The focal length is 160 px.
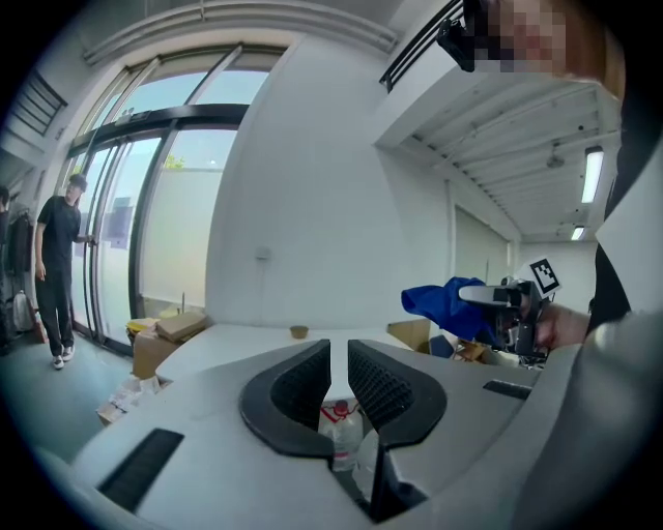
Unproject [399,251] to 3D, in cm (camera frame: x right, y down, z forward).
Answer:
(59.7, -12.0, 136.8)

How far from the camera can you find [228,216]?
2.980 ft

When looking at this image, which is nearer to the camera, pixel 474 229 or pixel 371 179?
pixel 371 179

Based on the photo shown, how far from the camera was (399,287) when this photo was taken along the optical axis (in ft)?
4.51

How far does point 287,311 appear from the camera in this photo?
105.3 cm

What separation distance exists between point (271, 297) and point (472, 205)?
3100 mm

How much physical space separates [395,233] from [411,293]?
124.0cm

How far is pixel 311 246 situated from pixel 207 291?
0.77 metres

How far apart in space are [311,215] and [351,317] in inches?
33.20

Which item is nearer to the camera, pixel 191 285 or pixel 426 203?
pixel 191 285

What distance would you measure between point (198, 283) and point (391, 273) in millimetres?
1655

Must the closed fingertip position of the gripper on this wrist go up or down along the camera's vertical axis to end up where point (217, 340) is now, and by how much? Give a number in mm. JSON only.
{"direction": "down", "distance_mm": 341}

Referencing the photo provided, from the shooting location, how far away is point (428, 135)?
121.4cm

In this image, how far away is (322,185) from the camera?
1124mm

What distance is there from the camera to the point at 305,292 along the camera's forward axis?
109.4 centimetres

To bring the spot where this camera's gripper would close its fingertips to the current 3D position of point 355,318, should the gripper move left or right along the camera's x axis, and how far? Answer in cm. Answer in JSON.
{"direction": "right", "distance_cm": 17.0}

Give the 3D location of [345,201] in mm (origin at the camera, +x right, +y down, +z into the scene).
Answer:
(92, -497, 1187)

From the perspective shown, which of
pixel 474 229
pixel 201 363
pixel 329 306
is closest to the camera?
pixel 201 363

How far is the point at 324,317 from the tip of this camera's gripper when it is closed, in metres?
1.09

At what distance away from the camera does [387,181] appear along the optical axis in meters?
1.32

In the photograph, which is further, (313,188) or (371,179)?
(371,179)

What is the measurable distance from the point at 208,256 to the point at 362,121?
5.869ft

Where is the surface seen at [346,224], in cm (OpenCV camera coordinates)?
(9.8, -31.1, 119.2)

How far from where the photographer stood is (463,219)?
207.2cm

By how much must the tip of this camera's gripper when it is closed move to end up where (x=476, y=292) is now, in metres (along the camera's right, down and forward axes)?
(0.184, -0.015, 0.058)

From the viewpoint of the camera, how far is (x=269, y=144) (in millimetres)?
979

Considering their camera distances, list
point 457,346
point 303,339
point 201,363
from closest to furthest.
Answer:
point 201,363
point 303,339
point 457,346
